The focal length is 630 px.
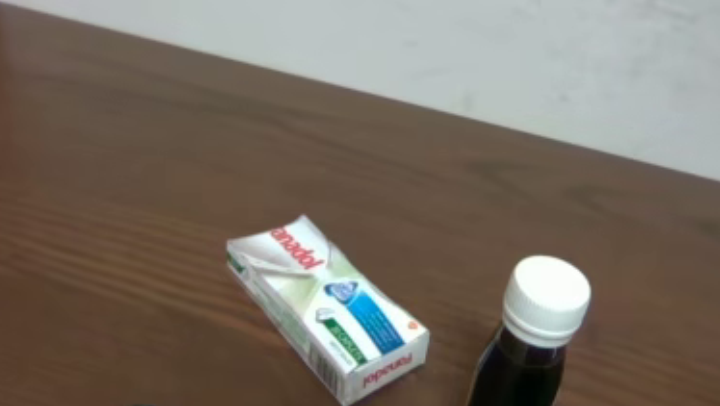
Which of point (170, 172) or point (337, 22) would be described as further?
point (337, 22)

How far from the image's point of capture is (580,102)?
1.857ft

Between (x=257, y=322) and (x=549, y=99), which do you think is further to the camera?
(x=549, y=99)

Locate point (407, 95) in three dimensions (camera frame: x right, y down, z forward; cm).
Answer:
(4.8, -10.5, 61.5)

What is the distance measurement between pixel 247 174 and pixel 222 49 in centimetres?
22.8

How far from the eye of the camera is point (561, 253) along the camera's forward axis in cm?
43.1

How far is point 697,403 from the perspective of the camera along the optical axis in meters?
0.32

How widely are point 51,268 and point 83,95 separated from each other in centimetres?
22.8

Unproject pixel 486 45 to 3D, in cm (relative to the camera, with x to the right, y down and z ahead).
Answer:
(11.7, -14.5, 56.8)

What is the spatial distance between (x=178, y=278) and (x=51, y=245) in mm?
76

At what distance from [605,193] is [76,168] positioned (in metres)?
0.41

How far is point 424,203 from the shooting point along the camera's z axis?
46.6 cm

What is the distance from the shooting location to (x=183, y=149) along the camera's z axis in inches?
19.51

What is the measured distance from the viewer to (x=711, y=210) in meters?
0.51

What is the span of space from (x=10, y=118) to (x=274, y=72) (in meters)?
0.23

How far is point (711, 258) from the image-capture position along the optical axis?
1.460ft

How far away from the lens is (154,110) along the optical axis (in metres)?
0.54

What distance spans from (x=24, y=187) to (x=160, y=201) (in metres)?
0.08

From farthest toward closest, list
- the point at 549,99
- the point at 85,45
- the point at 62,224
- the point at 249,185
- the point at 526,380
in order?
the point at 85,45, the point at 549,99, the point at 249,185, the point at 62,224, the point at 526,380

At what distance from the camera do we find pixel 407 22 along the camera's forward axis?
0.58m

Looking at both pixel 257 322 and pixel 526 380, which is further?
pixel 257 322

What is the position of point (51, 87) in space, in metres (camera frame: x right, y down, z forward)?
(-0.250, -0.095, 0.556)

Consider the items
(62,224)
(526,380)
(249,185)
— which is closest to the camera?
(526,380)
